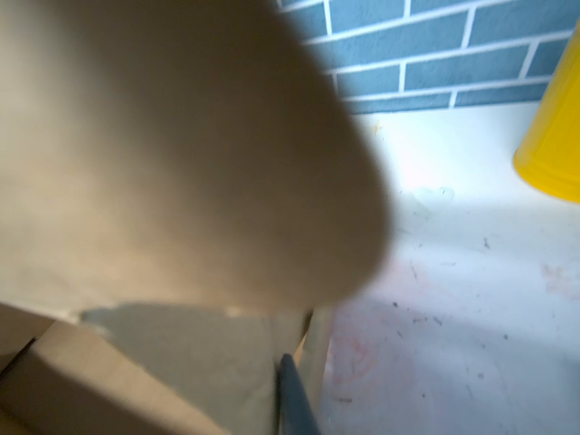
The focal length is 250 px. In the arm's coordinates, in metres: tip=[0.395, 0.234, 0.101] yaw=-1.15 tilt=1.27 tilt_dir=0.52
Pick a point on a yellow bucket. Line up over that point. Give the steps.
Yellow bucket: pixel (550, 151)
Going straight down, the gripper lands at: (314, 417)
Error right in the picture ≈ 0.210 m
Error up in the picture ≈ 0.142 m
Picture right, in the arm's axes = (cos(yaw), sin(yaw)) = (cos(-1.15), sin(-1.15)) = (0.408, -0.913)
Picture up, in the arm's axes = (-sin(yaw), cos(yaw)) = (0.913, 0.408)
Move = error right × picture right + error up × picture up = 0.210 × (0.408, -0.913) + 0.142 × (0.913, 0.408) = (0.215, -0.134) m
Goal = tip + move = (0.395, 0.234) + (0.215, -0.134) = (0.610, 0.100) m
Distance to move = √(0.215² + (-0.134)²) = 0.253 m
Already lined up (within 0.02 m)? 0.253 ≥ 0.02, so no
